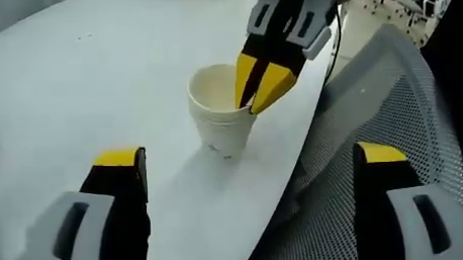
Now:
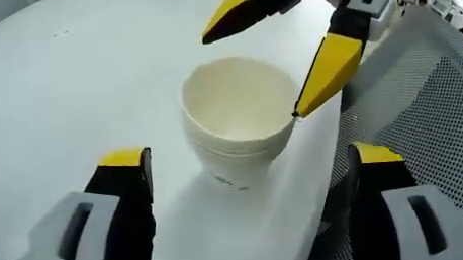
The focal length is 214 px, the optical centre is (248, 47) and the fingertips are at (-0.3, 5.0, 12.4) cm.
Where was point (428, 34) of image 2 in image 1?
[393, 50]
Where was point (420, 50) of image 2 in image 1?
[386, 62]
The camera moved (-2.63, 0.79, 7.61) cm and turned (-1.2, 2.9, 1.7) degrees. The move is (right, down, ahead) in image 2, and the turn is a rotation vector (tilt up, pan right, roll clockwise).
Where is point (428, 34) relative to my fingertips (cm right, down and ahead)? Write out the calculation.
Match in image 1: (393, 50)
Lens distortion: too large to triangulate
Depth ~ 20.1 cm
Right of the camera ~ 23.0 cm
Down from the camera ~ -1.6 cm
From the fingertips = (right, down, depth) - fingertips = (23.0, -1.6, 20.1) - (-0.3, 5.0, 12.4) = (23.3, -6.6, 7.7) cm
Between the fingers? no
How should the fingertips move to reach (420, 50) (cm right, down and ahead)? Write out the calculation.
Match in image 1: (386, 62)
Lens distortion: too large to triangulate
Depth ~ 21.3 cm
Right of the camera ~ 22.5 cm
Down from the camera ~ 0.3 cm
From the fingertips = (right, down, depth) - fingertips = (22.5, 0.3, 21.3) - (-0.3, 5.0, 12.4) = (22.8, -4.7, 8.9) cm
Between the fingers? no
